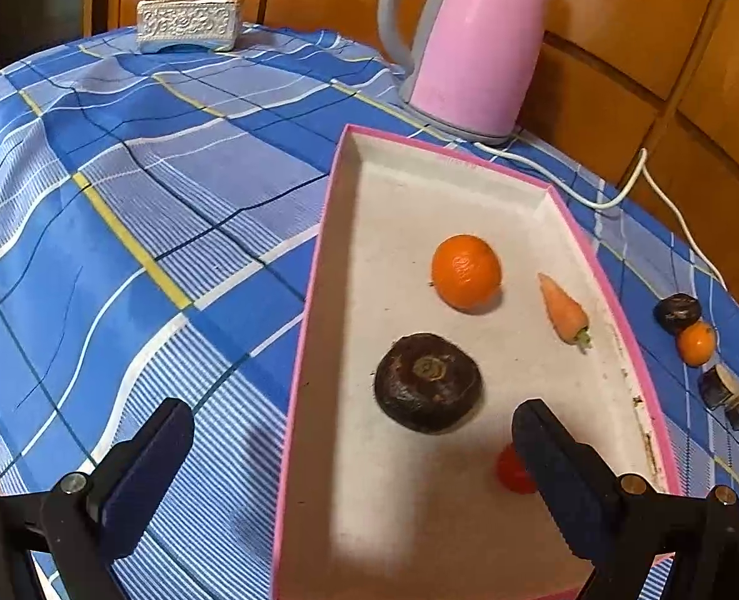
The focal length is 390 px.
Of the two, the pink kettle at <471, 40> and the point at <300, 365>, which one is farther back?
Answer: The pink kettle at <471, 40>.
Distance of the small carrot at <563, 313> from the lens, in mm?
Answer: 210 millimetres.
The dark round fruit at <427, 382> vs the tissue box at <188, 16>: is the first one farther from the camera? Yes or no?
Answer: No.
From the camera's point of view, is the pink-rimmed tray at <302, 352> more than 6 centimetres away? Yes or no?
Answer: Yes.
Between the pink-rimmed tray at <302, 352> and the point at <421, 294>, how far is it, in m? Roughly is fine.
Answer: 0.10 metres.
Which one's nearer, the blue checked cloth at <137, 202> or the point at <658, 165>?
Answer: The blue checked cloth at <137, 202>.
